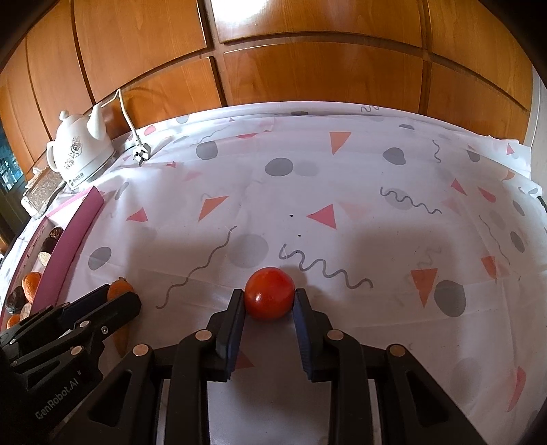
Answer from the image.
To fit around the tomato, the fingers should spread 1 inch.
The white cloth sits 8 inches from the camera.
